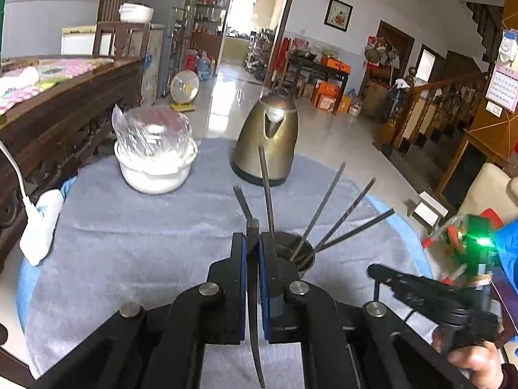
If I flick the dark wooden sideboard at (38, 125) sideways toward whichever left-or-right border of the image is closest, does it go right or left?

left

After turning this image 90 degrees to the left, is the grey cloth at (122, 245) in the bottom or top half?

bottom

